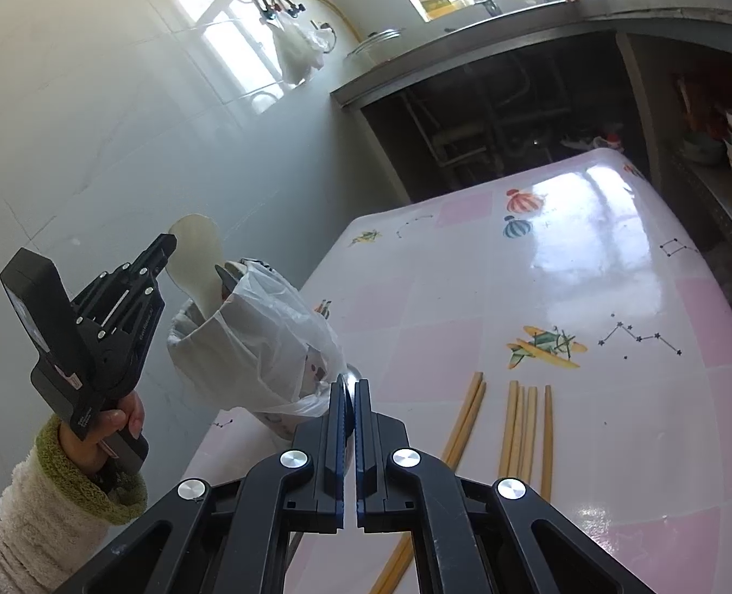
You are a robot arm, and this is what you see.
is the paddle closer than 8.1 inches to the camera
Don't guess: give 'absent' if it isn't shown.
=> no
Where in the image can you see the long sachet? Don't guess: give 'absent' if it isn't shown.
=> absent
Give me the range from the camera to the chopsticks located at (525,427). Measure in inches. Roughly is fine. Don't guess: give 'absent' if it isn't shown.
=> 8
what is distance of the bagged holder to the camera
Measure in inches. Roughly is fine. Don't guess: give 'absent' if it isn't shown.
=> 9
